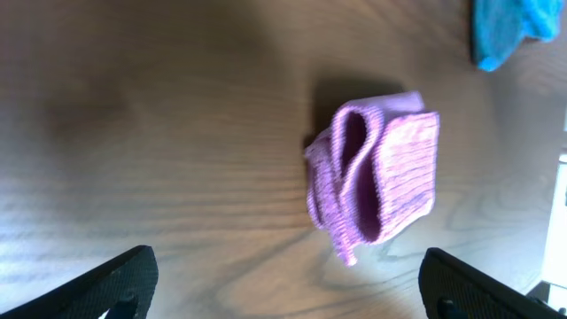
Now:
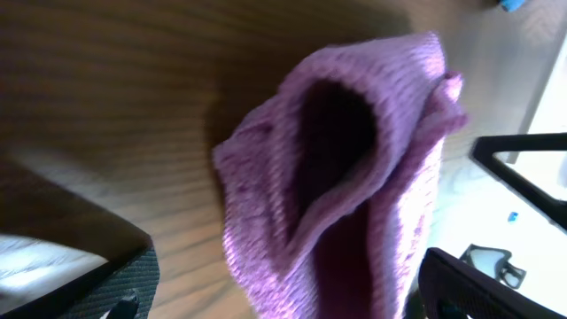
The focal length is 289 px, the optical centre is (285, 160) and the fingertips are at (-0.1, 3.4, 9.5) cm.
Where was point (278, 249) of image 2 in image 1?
[337, 185]
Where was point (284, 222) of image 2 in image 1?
[339, 171]
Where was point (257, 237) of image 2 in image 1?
[327, 182]
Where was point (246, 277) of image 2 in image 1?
[322, 205]
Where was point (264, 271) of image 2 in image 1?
[331, 200]
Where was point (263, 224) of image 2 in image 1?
[330, 175]
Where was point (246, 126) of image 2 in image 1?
[319, 138]
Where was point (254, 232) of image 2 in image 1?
[326, 180]
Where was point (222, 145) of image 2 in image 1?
[309, 146]
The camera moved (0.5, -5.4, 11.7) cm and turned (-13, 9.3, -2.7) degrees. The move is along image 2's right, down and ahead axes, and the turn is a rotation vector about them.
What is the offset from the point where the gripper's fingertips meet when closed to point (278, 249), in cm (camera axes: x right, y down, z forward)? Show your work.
Same point in image 1: (337, 185)
Lens distortion: small
With the camera's turn undone = (337, 185) rotated by (13, -9.3, 2.7) degrees = (290, 120)
Disparity in y = 120 - 249 = -129 px
Pixels from centre = 120 - 160 = -40 px
Depth = (focal length × move down - pixels from centre × move ahead) / disparity = (289 × (-5.4) - (-40) × 11.7) / (-129) = (-1560.6 - (-468)) / (-129) = -1092.6 / (-129) = 8.5 cm
Right of the camera = (x - centre x) × depth / focal length = (278 - 285) × 8.5 / 289 = -0.2 cm
Down from the camera = (y - centre y) × depth / focal length = (249 - 160) × 8.5 / 289 = 2.6 cm
Offset = (right, down, depth) - fingertips = (-0.2, 2.6, 8.5) - (-0.1, 3.4, 9.5) = (-0.1, -0.8, -1.0) cm
Is that point where the fingertips would close? maybe
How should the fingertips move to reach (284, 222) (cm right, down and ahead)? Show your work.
Same point in image 1: (339, 171)
Lens distortion: small
With the camera's turn undone = (339, 171) rotated by (13, -9.3, 2.7) degrees = (293, 106)
Disparity in y = 106 - 222 = -116 px
Pixels from centre = 106 - 160 = -54 px
Depth = (focal length × move down - pixels from centre × move ahead) / disparity = (289 × (-5.4) - (-54) × 11.7) / (-116) = (-1560.6 - (-631.8)) / (-116) = -928.8 / (-116) = 8.0 cm
Right of the camera = (x - centre x) × depth / focal length = (284 - 285) × 8.0 / 289 = 0.0 cm
Down from the camera = (y - centre y) × depth / focal length = (222 - 160) × 8.0 / 289 = 1.7 cm
Offset = (right, down, depth) - fingertips = (0.0, 1.7, 8.0) - (-0.1, 3.4, 9.5) = (0.1, -1.7, -1.5) cm
Is that point where the fingertips would close? no
